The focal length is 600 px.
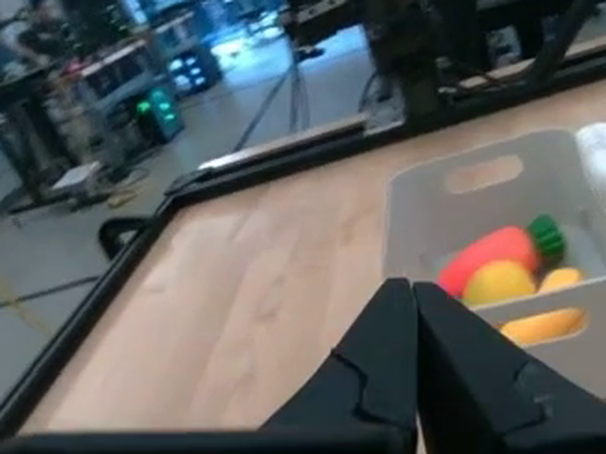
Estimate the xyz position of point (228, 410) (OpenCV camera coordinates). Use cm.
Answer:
(-4.9, 12.4, 41.5)

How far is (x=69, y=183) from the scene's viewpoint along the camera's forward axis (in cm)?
454.0

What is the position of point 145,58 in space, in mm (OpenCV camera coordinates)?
(-1229, -1335, 4814)

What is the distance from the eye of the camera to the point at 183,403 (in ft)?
1.456

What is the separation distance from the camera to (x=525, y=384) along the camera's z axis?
65 mm

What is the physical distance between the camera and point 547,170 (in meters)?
0.420

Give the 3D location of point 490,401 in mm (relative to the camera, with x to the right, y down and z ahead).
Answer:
(20, 19, 64)

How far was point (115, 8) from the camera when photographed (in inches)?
184.04

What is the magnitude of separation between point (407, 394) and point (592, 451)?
2.6 cm

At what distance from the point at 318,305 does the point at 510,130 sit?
317 millimetres

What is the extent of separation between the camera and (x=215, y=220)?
0.745 meters

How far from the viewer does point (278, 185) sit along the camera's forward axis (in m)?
0.768

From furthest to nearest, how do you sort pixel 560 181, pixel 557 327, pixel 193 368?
pixel 193 368 > pixel 560 181 > pixel 557 327

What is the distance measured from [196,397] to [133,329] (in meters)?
0.158

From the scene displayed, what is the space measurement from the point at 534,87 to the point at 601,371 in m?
0.491

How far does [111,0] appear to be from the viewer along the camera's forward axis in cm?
465.2

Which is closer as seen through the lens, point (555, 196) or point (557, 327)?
point (557, 327)

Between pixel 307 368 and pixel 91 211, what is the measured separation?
4.123 m

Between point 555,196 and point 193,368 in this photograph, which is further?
point 193,368

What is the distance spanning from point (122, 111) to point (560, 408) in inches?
196.10

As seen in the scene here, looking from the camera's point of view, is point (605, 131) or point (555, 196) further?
point (605, 131)

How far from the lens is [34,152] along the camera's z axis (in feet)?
15.065

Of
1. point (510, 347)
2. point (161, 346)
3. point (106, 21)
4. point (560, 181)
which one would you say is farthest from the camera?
point (106, 21)
